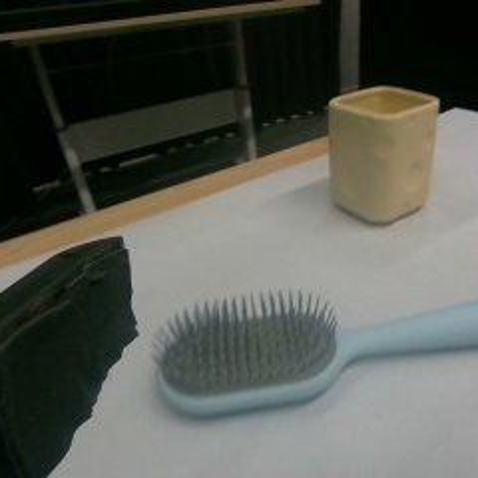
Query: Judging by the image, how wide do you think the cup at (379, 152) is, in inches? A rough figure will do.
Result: roughly 4 inches
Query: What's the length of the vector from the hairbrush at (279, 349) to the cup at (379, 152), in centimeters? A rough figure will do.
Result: roughly 21 centimeters
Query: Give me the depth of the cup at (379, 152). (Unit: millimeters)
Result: roughly 384 millimeters
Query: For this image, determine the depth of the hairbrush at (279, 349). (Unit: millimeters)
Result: roughly 264 millimeters
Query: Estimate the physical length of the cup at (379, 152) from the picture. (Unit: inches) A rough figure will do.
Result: roughly 6 inches
